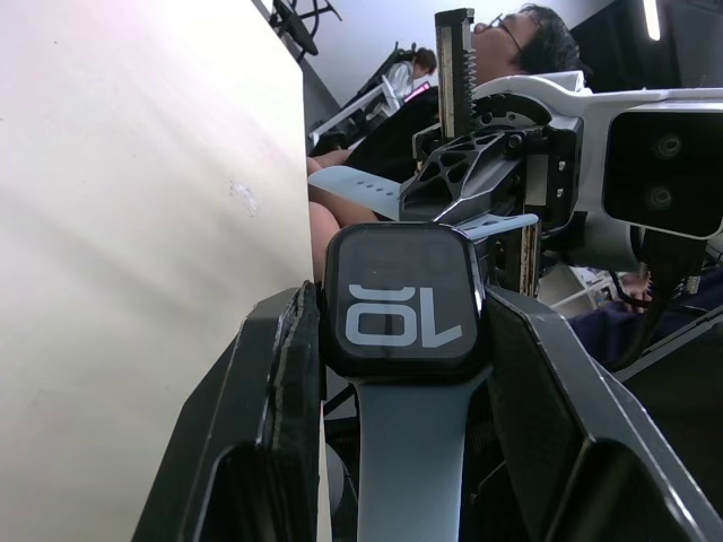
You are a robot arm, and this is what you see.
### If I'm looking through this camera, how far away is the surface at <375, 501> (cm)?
About 9.0 cm.

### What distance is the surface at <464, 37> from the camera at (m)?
About 0.159 m.

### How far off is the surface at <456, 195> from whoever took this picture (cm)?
About 13.3 cm.

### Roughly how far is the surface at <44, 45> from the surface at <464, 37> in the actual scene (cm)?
About 16.8 cm.

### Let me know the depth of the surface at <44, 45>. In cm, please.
About 18.0 cm.

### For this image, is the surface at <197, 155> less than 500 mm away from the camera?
Yes.

